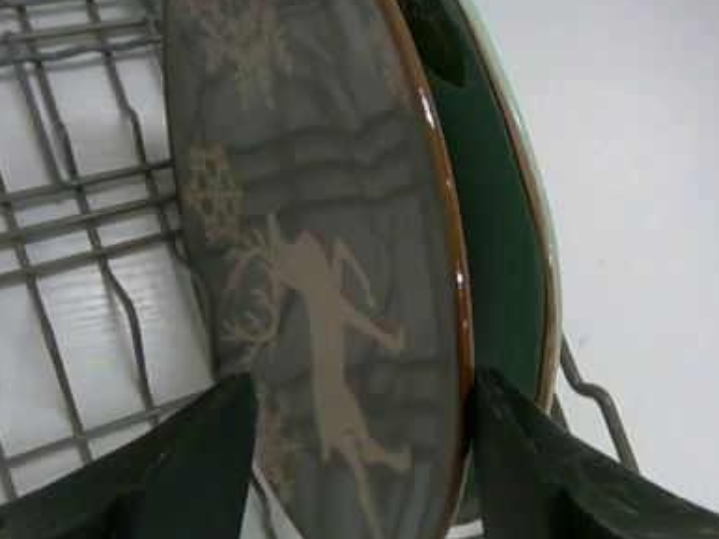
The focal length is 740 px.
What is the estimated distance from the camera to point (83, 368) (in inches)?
11.80

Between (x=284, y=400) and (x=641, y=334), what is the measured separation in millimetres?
235

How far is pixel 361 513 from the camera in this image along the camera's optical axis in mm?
205

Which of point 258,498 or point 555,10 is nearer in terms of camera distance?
point 258,498

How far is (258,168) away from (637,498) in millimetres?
163

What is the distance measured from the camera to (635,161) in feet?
1.40

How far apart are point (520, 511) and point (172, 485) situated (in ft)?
0.15

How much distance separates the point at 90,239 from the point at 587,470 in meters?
0.27

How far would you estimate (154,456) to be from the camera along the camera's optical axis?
0.10 metres

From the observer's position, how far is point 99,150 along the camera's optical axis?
323mm

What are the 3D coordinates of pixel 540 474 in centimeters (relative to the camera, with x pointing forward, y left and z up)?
(8.9, -2.2, -2.5)

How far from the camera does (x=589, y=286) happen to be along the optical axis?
393 mm

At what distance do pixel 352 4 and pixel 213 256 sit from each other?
0.15m

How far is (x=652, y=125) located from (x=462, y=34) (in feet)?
1.04

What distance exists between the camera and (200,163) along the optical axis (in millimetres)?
268

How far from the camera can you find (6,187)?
12.08 inches

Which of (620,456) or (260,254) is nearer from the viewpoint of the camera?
(260,254)

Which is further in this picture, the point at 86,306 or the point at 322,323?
the point at 86,306

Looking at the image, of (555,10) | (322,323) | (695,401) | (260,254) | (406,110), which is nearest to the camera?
(406,110)

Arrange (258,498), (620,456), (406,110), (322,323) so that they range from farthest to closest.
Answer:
(258,498) > (620,456) > (322,323) > (406,110)

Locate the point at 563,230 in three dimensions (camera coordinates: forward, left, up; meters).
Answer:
(0.397, -0.110, 0.021)

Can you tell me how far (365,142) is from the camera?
6.34 inches

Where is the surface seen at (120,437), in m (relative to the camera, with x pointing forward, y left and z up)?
(0.298, 0.096, -0.068)
